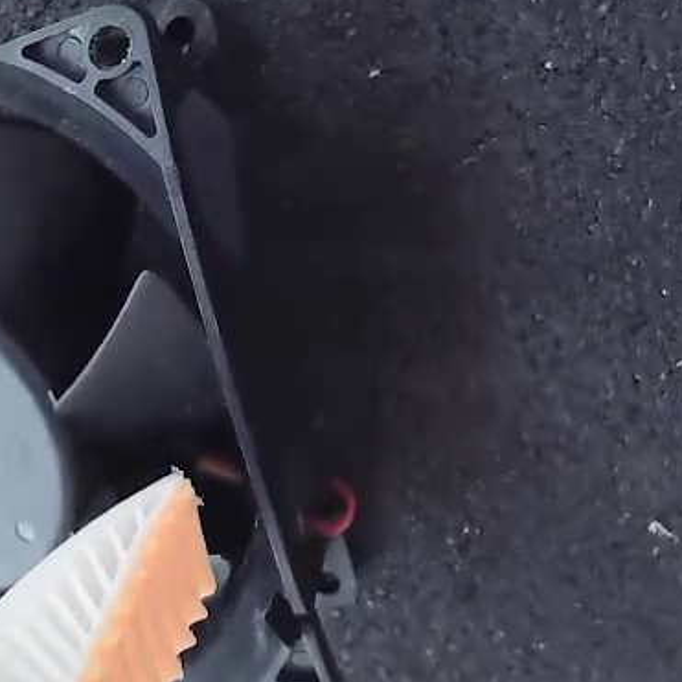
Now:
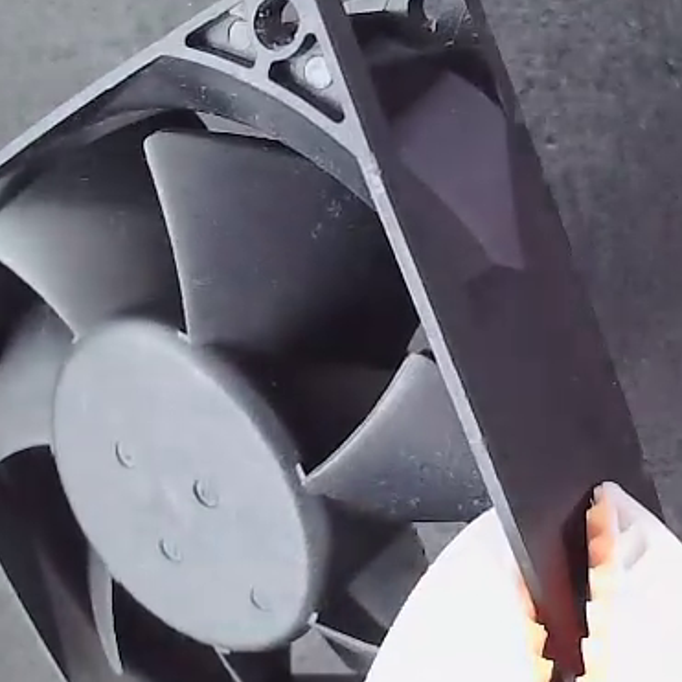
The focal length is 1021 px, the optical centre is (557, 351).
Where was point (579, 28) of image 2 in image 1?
out of view
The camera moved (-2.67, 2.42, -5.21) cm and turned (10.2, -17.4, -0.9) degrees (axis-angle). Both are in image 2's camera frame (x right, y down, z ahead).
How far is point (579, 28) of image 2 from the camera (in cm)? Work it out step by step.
Match in image 1: out of view, so can't triangulate
Depth ≈ 18.1 cm
